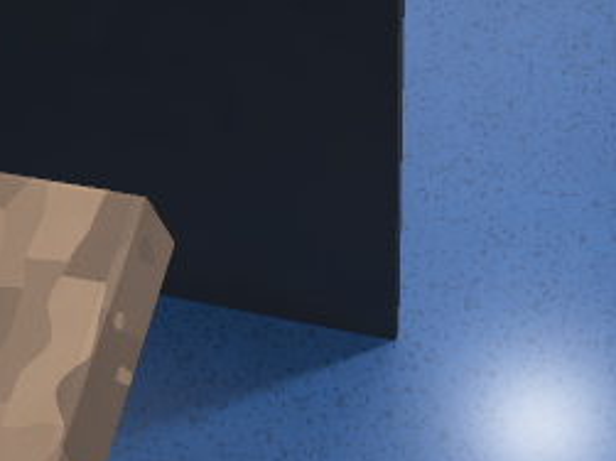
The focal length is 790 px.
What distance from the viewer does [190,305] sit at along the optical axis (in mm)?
1138

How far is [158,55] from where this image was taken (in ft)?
1.94

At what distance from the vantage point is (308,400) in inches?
41.74

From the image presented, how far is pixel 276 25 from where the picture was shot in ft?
1.74

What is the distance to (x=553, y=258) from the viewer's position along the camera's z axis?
111.3 centimetres

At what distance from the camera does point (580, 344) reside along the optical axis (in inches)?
41.63

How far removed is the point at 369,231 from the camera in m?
0.78

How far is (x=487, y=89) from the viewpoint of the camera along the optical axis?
48.88 inches

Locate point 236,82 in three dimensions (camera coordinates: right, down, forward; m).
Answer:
(-0.054, -0.110, 0.601)

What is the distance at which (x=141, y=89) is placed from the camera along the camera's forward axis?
0.64 m
